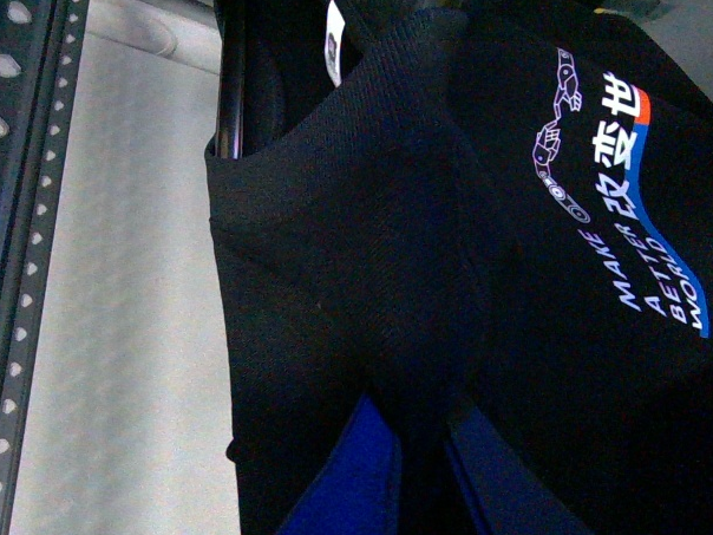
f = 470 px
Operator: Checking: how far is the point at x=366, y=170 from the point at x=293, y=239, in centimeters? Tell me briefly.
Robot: Roughly 2.4 centimetres in a straight line.
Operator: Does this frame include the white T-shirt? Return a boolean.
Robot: false
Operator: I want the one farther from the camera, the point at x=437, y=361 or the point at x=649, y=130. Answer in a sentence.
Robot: That would be the point at x=649, y=130.
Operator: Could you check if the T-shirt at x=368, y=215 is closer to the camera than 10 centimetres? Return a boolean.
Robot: true
